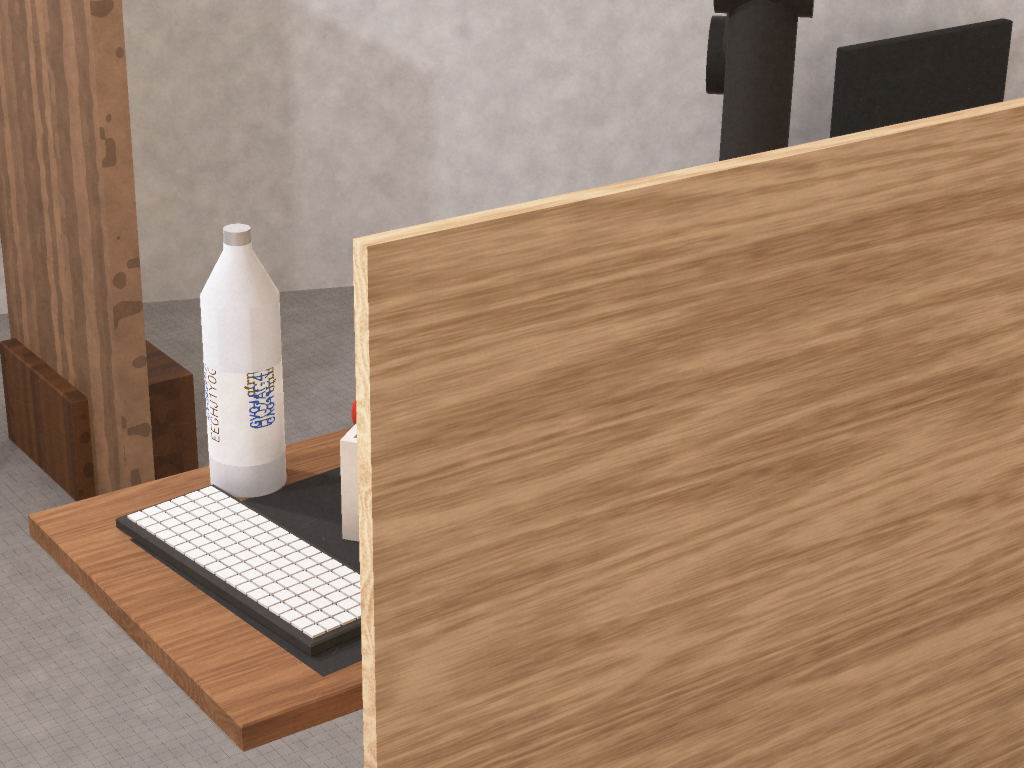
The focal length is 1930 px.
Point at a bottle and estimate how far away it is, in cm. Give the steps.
Location: (243, 371)
Edge pixels: (237, 224), (247, 497)
Apparent size = √((247 − 237)² + (497 − 224)²) = 273 px
Real size ≈ 31.8 cm
Distance = focal length × real size ÷ apparent size = 1930 × 31.8 ÷ 273 = 224.8 cm
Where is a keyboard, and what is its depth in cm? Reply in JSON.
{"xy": [254, 565], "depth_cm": 202.9}
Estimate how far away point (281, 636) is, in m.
1.93
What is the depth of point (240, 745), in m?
1.80
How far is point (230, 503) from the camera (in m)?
2.16
